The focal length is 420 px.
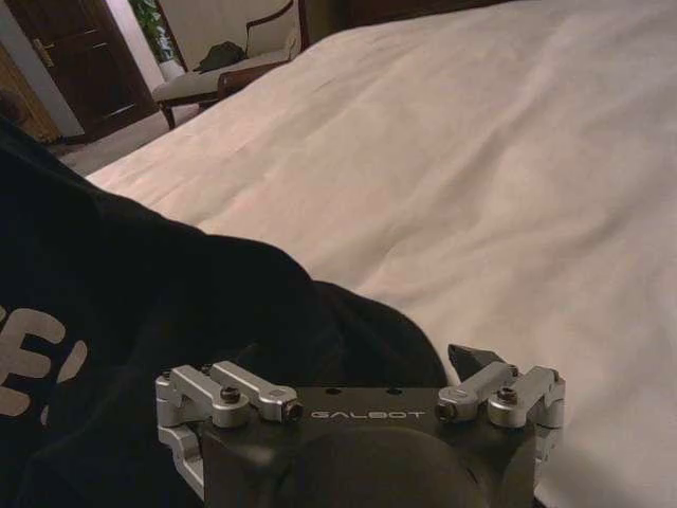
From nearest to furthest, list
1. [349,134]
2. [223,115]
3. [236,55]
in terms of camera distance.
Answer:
1. [349,134]
2. [223,115]
3. [236,55]

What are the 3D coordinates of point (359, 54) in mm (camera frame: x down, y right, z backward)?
(-485, 61, -986)

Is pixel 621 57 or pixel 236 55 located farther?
pixel 236 55

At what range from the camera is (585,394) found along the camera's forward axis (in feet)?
0.662

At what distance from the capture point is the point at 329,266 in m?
0.347

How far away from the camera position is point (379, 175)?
0.440 m

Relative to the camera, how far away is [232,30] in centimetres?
354.5

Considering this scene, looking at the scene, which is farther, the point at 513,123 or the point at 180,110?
the point at 180,110

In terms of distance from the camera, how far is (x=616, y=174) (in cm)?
31.8

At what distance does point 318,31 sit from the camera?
2.667m

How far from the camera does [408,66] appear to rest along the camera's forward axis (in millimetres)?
779

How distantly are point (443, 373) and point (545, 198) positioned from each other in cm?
17.7

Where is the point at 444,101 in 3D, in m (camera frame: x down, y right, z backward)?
(-0.215, 0.153, -0.567)

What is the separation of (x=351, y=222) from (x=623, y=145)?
0.237 metres

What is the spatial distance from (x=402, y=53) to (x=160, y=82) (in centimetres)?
459.0

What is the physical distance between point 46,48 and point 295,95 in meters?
4.166

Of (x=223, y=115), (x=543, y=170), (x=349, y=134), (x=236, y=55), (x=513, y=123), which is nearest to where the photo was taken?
(x=543, y=170)

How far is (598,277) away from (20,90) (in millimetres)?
5012

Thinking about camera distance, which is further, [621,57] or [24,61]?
[24,61]

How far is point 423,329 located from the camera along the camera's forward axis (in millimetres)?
270

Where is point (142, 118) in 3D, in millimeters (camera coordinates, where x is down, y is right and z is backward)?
(-1522, -2098, -4502)

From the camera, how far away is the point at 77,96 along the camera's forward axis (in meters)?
3.981

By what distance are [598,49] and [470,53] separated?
0.258m
